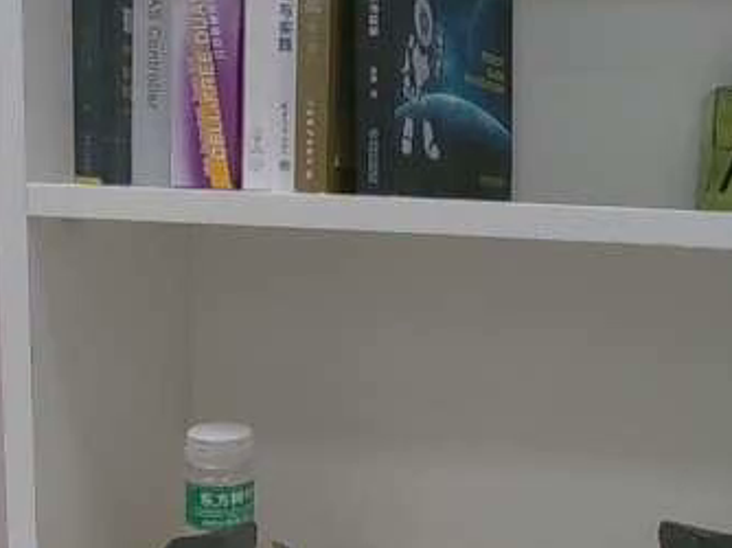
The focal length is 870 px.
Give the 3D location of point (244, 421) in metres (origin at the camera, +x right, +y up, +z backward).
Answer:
(-0.083, -0.103, -0.595)

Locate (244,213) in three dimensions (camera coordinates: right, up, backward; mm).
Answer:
(-60, 29, -440)

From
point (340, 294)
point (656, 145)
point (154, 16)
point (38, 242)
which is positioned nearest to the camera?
point (38, 242)

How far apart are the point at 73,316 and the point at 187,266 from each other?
0.177m

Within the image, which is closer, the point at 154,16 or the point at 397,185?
the point at 397,185

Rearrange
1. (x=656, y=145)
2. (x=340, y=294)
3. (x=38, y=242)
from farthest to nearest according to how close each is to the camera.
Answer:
(x=340, y=294), (x=656, y=145), (x=38, y=242)

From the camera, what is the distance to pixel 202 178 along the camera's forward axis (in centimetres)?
51.3

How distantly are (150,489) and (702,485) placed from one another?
0.416m

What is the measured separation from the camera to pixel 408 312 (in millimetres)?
669

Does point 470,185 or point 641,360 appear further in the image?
point 641,360

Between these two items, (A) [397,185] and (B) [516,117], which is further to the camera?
(B) [516,117]

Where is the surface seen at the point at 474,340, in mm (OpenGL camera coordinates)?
(85, -53, -662)

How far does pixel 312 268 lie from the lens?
678 mm

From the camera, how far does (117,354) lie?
56.8 cm

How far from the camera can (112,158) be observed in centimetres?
52.5

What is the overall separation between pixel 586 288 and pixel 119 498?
1.201 ft

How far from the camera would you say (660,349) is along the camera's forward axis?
638mm

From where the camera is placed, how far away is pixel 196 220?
17.78 inches

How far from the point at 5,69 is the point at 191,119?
155 mm

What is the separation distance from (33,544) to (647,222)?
372 mm

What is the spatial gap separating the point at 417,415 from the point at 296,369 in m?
0.102

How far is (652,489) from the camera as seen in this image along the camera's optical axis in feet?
2.118

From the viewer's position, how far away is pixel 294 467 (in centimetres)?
69.3
